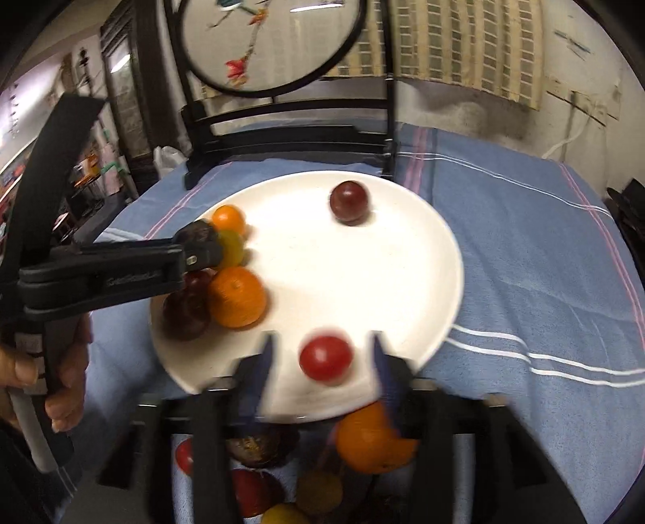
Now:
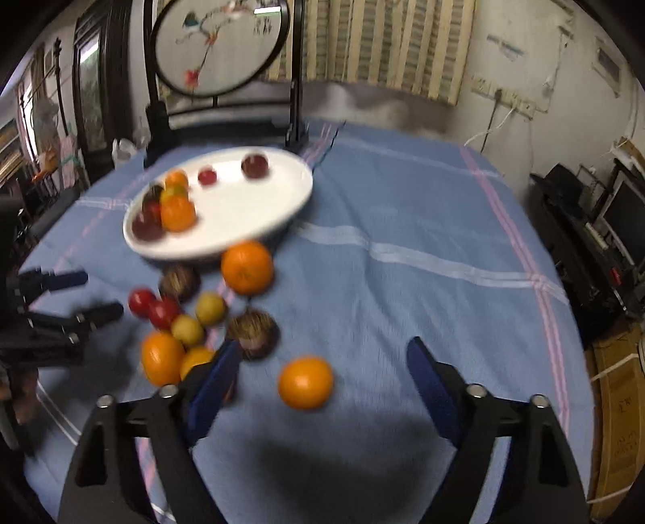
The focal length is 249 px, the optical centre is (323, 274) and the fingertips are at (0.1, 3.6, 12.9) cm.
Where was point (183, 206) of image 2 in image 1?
[245, 286]
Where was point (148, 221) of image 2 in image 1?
[188, 315]
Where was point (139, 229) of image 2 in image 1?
[174, 327]
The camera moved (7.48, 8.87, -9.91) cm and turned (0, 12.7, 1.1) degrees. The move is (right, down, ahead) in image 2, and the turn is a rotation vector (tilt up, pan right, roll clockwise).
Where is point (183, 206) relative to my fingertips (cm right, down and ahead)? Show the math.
In image 1: (245, 286)
Lens distortion: too large to triangulate
Depth ≈ 24.5 cm
Right of the camera ≈ -16.1 cm
Down from the camera ≈ -7.8 cm
Offset = (right, down, depth) - fingertips = (-16.1, -7.8, 24.5) - (0.1, 3.6, 12.9) = (-16.2, -11.4, 11.6) cm
If I closed now, would that point be between the fingertips? no
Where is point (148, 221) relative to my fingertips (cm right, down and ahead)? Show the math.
In image 1: (188, 315)
Lens distortion: too large to triangulate
Depth ≈ 22.3 cm
Right of the camera ≈ -19.5 cm
Down from the camera ≈ -5.9 cm
Offset = (right, down, depth) - fingertips = (-19.5, -5.9, 22.3) - (0.1, 3.6, 12.9) = (-19.6, -9.5, 9.4) cm
If I closed now, would that point be between the fingertips? no
